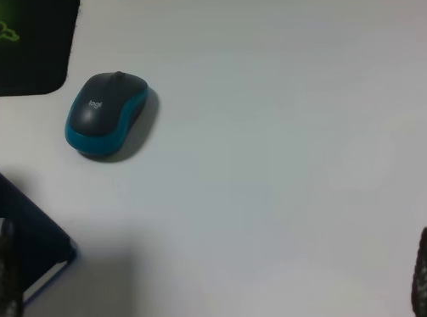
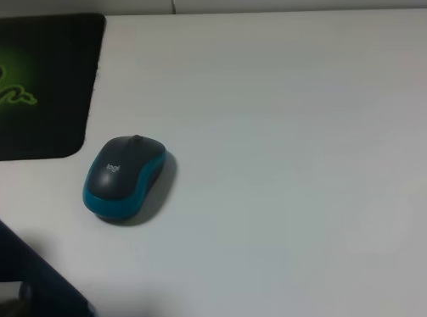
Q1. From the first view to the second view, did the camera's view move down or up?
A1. Up.

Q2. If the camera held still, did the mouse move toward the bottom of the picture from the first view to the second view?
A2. Yes.

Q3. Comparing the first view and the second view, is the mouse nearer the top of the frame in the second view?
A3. No.

